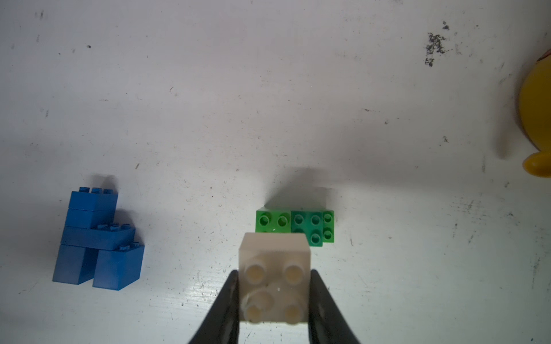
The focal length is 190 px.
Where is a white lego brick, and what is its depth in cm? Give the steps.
Pixel: (274, 254)
Endpoints: (238, 277), (309, 278)
Apparent span = √((309 − 238)² + (278 − 277)²) = 71 px
Physical span ≈ 3.1 cm
Depth = focal length × physical span / apparent span = 190 × 3.1 / 71 = 8.3 cm
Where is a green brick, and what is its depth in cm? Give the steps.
Pixel: (272, 220)
Endpoints: (255, 220), (290, 221)
Apparent span = √((290 − 255)² + (221 − 220)²) = 35 px
Physical span ≈ 3.1 cm
Depth = focal length × physical span / apparent span = 190 × 3.1 / 35 = 16.8 cm
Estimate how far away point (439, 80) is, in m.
0.262
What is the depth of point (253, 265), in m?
0.081
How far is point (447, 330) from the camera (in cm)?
22.5
